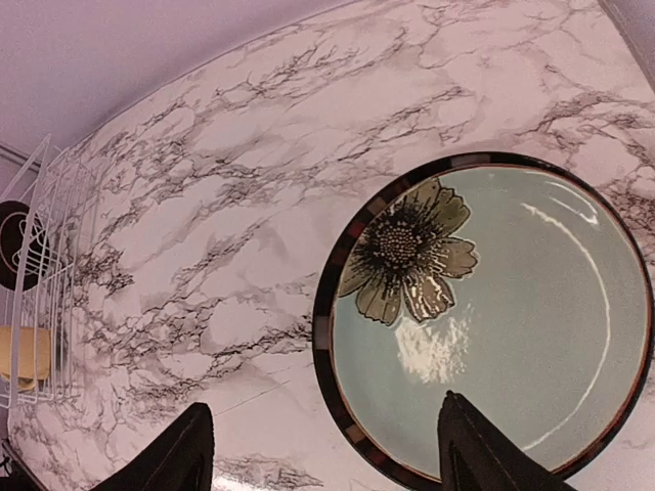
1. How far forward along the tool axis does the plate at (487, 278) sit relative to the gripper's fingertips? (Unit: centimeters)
Approximately 11 centimeters.
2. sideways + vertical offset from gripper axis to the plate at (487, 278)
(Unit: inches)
Move 4 inches right and 1 inch down.
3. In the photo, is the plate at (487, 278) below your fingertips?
No.
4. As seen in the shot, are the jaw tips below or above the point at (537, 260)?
The jaw tips appear below the point at (537, 260) in the shot.
